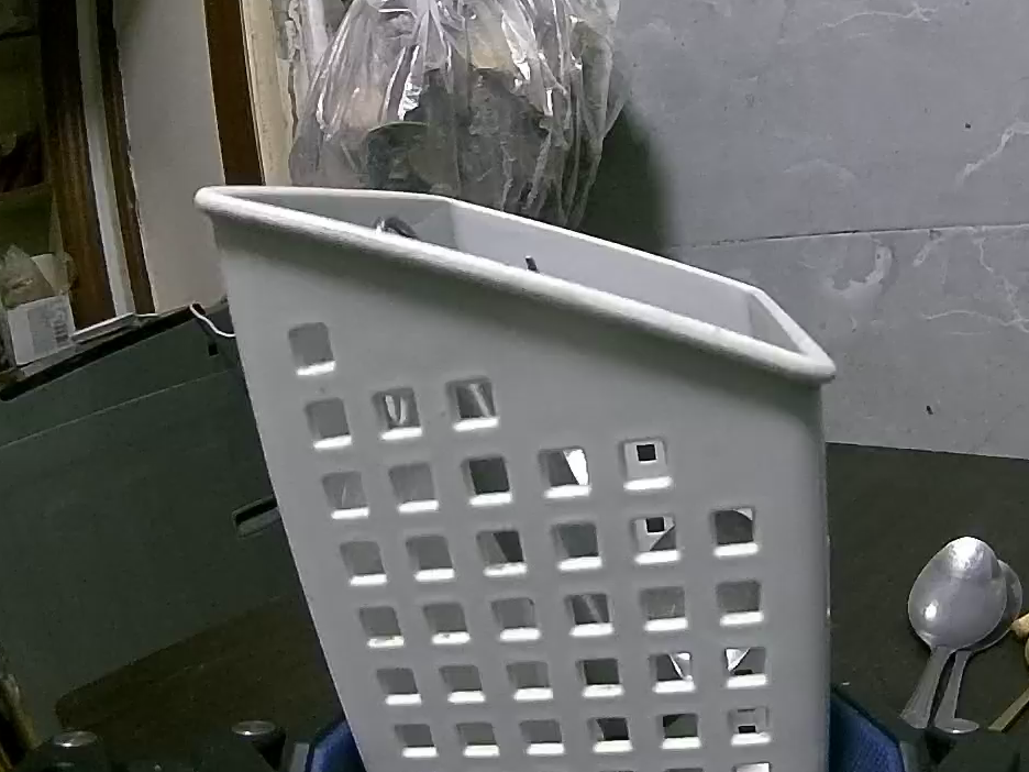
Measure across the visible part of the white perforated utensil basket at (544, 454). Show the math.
True span ≈ 6.7 cm
Edges: (294, 552), (826, 557)
Apparent span = √((826 − 294)² + (557 − 552)²) = 532 px
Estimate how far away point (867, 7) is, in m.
0.423
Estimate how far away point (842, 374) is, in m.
0.528
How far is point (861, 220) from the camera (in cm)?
48.1
